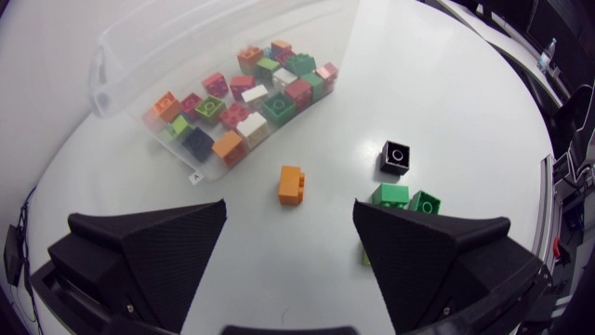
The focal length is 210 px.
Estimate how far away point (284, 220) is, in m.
0.215
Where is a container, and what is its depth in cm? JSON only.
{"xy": [189, 46], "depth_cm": 9.5}
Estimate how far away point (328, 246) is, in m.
0.198
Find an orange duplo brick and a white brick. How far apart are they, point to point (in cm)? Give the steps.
Orange duplo brick: at (228, 147), depth ≈ 21.5 cm
White brick: at (253, 127), depth ≈ 22.4 cm
Gap across the image ≈ 3.4 cm
Depth gap = 22.4 - 21.5 = 0.9 cm
Straight-line distance = sqrt(gap across the image^2 + depth gap^2) = sqrt(3.4^2 + 0.9^2) = 3.5 cm
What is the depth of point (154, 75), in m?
0.091
